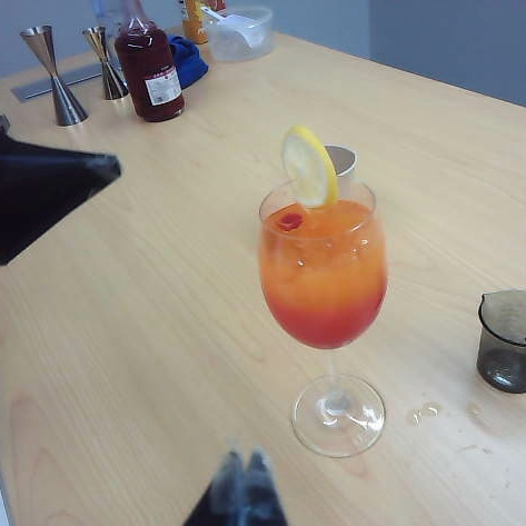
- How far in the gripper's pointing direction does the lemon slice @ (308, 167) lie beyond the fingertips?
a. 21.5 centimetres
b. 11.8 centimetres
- a
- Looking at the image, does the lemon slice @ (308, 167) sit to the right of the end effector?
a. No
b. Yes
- b
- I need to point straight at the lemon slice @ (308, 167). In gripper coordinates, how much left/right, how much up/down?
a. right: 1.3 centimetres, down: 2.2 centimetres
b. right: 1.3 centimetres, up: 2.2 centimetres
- a
